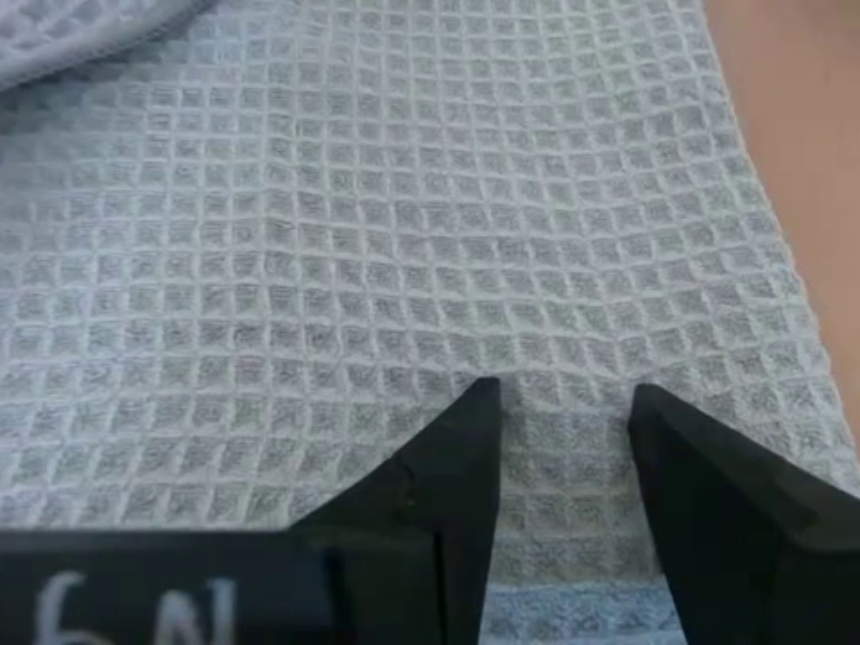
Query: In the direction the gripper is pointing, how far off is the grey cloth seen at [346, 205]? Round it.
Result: 3 cm
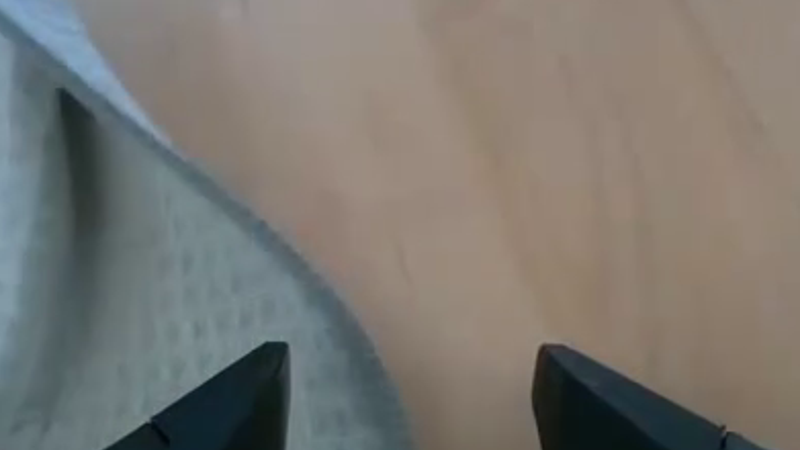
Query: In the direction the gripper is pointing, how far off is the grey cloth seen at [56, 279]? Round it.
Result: 4 cm
